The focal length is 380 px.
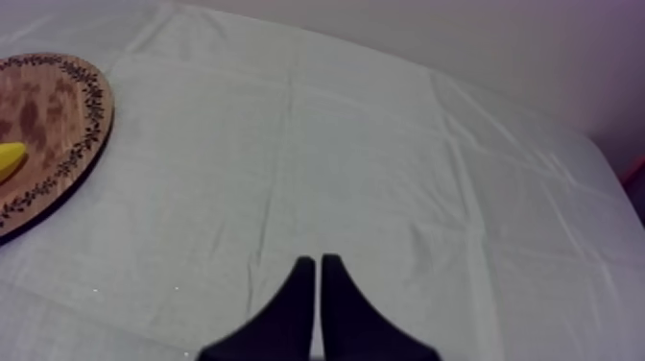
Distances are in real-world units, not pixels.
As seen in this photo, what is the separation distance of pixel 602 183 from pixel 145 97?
29.28 inches

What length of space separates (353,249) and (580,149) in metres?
0.565

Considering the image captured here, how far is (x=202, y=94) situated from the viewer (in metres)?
0.419

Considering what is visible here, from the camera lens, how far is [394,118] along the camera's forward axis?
486 mm

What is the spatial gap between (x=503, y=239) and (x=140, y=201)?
371mm

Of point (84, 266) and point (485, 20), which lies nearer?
point (84, 266)

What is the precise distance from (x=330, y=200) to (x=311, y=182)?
0.089 ft

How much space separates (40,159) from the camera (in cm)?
29.1

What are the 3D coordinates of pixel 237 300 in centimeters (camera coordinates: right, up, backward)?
(-7.1, -8.8, -26.2)

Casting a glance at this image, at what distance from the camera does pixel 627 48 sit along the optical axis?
543 millimetres

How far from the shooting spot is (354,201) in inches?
14.28

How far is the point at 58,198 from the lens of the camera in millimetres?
265

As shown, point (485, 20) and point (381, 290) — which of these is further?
point (485, 20)

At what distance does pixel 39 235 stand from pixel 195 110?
220 mm

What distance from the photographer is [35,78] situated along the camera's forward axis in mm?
356

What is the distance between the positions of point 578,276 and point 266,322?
1.440 ft

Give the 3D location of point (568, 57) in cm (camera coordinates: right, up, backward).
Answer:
(44.4, 23.6, -57.4)

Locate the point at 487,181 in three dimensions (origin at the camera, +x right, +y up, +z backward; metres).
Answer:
(0.195, 0.000, -0.446)

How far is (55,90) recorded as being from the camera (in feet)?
1.150

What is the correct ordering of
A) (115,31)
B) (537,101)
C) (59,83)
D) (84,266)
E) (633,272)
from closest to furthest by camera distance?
1. (84,266)
2. (59,83)
3. (633,272)
4. (115,31)
5. (537,101)

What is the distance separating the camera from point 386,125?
1.541ft

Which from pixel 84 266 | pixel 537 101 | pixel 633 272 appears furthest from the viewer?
pixel 537 101

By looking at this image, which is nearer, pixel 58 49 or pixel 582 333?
pixel 582 333
